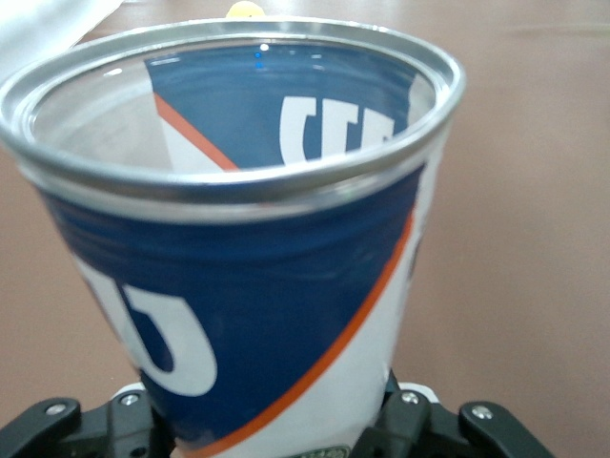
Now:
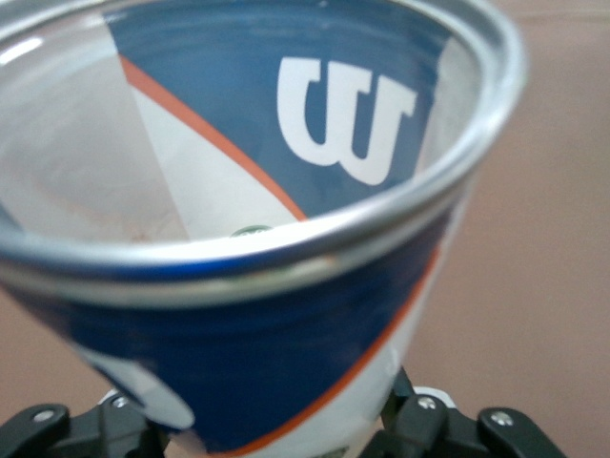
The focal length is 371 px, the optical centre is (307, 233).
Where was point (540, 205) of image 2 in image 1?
[537, 232]
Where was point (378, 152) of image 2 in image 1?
hidden
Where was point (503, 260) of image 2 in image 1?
[499, 293]
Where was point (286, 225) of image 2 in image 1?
hidden
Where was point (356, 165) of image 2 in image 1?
hidden
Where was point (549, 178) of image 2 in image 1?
[545, 203]
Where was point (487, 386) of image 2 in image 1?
hidden
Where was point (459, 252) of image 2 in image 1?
[454, 284]
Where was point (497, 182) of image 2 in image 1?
[492, 208]
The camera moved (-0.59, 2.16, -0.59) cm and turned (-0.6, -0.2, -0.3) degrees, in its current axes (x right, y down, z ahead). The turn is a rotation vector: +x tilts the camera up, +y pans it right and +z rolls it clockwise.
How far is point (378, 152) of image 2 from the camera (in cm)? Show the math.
In image 1: hidden, so can't triangulate
Depth by eye ≈ 23.2 cm
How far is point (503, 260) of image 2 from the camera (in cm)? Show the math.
In image 1: (499, 293)
Lens distortion: small
Corrected for the turn = (499, 293) rotated by (0.6, 0.2, 0.3) degrees = (500, 290)
Disparity in y = 290 - 260 = 30 px
Pixels from centre = 290 - 233 = 57 px
Depth = (focal length × move down - pixels from centre × move ahead) / disparity = (371 × 2.16 - 57 × (-0.59)) / 30 = (801.36 - (-33.63)) / 30 = 834.99 / 30 = 27.8 cm
